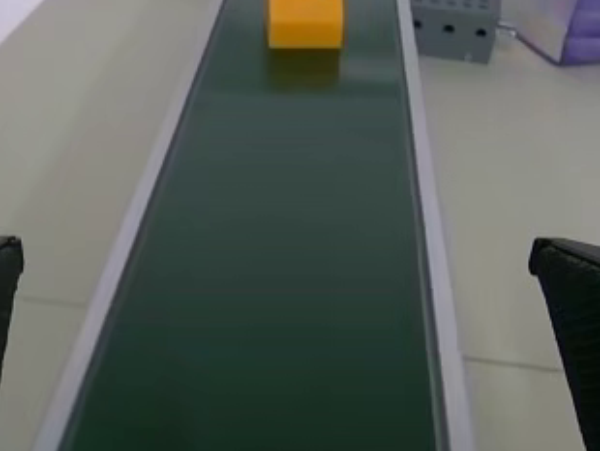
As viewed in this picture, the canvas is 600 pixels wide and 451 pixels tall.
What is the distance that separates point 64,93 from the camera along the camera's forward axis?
17.46 inches

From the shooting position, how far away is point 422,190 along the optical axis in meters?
0.237

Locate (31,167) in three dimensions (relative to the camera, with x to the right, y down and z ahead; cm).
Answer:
(-13.7, -3.0, 37.9)

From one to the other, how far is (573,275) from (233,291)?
0.351ft

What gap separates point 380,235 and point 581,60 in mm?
331

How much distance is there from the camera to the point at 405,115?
0.899ft

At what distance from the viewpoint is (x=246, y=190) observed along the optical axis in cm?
23.0

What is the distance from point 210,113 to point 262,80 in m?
0.031

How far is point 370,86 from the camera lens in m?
0.289

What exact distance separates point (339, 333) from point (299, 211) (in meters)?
0.050

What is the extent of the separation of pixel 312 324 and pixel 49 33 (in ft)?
1.325

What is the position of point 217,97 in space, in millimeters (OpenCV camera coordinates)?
(-30, -46, 276)

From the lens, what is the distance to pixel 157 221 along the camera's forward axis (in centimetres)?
21.6

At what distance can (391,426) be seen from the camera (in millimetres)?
163

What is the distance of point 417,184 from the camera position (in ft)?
0.782

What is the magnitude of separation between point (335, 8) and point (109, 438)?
20.5 centimetres

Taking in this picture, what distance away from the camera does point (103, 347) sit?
0.578ft

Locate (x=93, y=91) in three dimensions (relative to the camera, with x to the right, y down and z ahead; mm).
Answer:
(-123, -80, 446)
